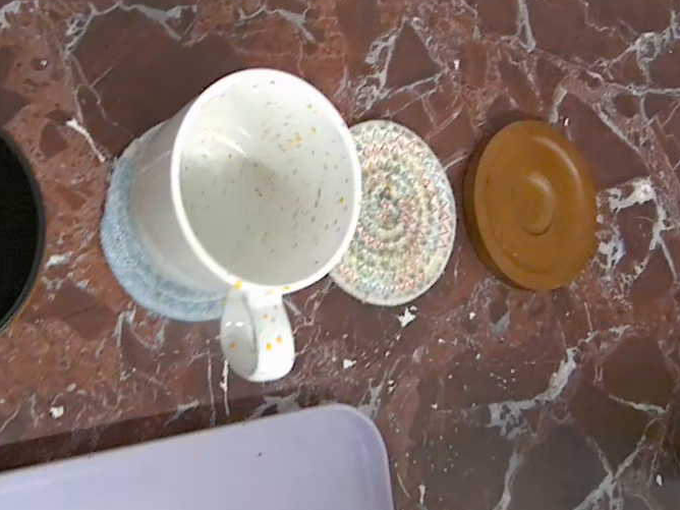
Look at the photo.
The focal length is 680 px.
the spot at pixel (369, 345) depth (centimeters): 43.1
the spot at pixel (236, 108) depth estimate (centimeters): 32.2
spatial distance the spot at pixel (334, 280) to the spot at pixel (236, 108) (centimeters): 13.4
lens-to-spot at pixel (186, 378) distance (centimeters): 36.9
